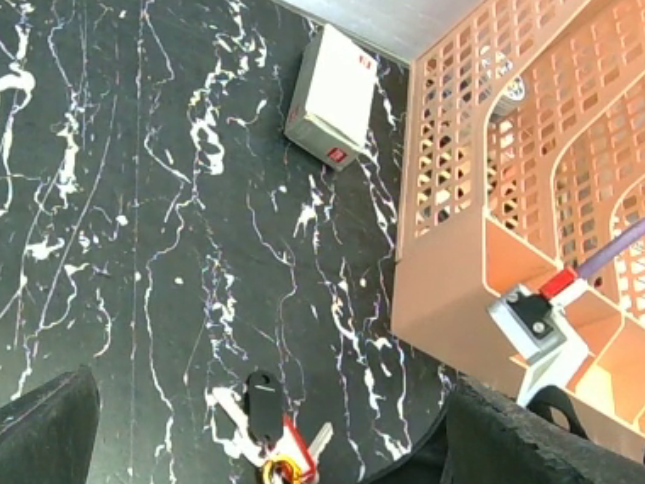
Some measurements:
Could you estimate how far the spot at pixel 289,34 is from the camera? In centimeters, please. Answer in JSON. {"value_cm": 58.2}
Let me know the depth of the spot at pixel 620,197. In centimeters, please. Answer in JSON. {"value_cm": 60.7}
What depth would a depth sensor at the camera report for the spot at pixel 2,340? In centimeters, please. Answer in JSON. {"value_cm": 31.4}
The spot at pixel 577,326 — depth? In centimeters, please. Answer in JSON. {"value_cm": 56.0}
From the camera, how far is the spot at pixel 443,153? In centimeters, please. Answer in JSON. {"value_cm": 56.1}
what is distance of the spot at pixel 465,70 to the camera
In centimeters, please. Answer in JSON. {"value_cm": 60.5}
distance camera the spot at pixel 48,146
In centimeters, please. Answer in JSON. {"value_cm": 38.1}
